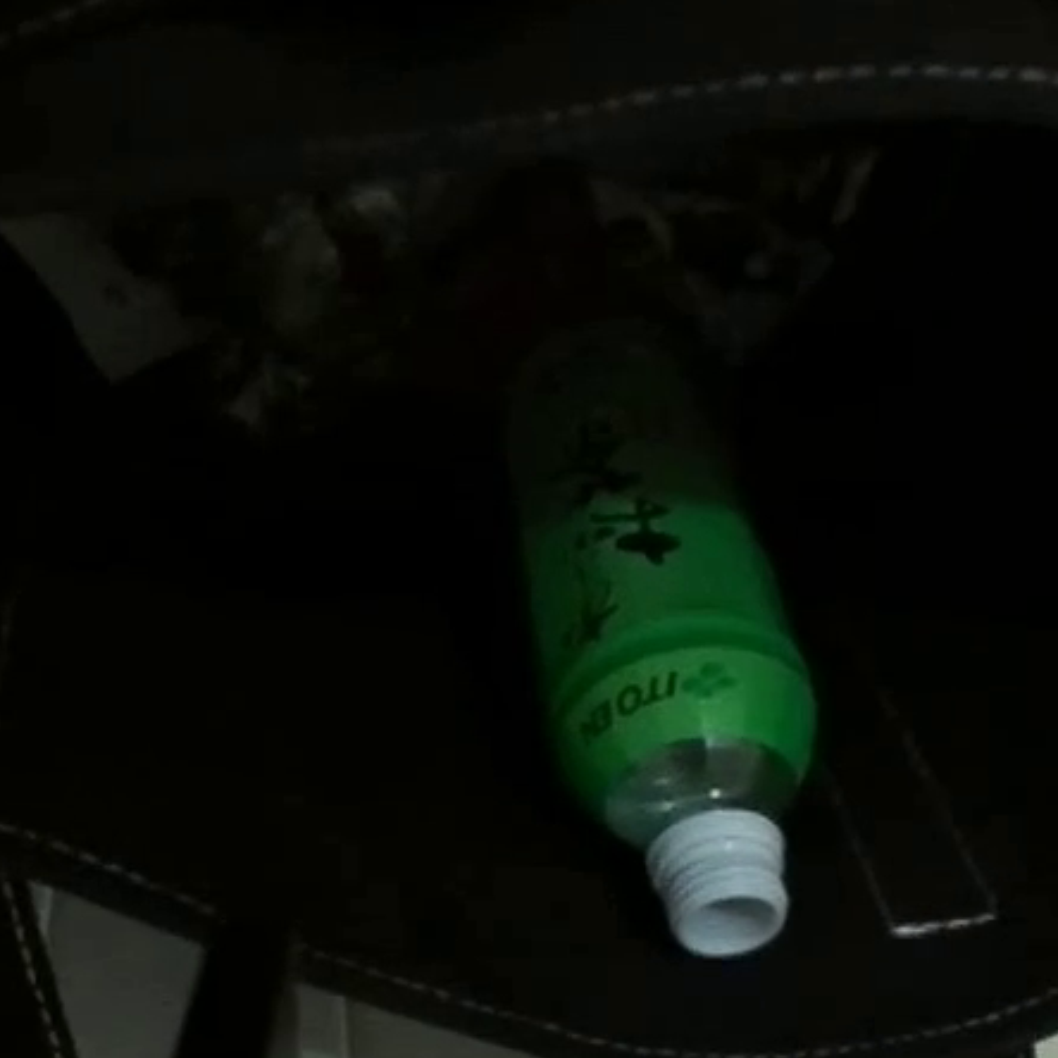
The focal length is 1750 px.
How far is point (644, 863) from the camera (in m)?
0.42
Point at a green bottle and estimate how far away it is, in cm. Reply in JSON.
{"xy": [675, 675], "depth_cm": 41.4}
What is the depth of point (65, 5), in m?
0.31
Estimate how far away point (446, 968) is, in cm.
36.7
